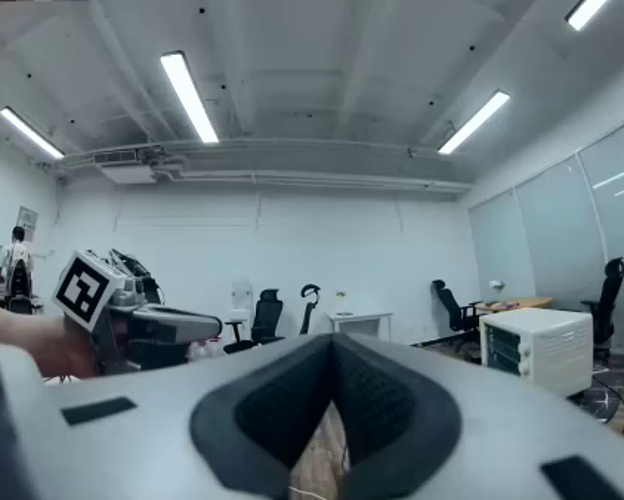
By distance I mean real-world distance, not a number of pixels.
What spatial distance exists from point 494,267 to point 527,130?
2.226 meters

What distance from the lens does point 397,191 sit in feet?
12.530

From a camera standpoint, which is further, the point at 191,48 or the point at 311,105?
the point at 311,105

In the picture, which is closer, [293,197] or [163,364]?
[163,364]

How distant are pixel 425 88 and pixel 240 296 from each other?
158.27 inches

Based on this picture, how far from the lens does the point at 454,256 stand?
367.1 cm

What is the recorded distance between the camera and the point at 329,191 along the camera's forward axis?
370.2 cm

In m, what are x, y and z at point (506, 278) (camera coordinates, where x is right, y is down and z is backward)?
(3.032, 0.541, -2.782)

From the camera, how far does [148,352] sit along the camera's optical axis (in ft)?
0.795

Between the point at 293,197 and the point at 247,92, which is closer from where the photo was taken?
the point at 247,92

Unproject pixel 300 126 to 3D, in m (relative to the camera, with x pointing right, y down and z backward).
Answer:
(-0.213, -2.052, -3.370)

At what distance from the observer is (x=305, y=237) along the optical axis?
3.518m

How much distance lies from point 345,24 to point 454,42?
4.476 feet

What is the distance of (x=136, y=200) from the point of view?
3.394 meters

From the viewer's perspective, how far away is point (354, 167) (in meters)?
3.666

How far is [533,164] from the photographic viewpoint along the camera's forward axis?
2108mm

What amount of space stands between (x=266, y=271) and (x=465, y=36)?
415.3 centimetres
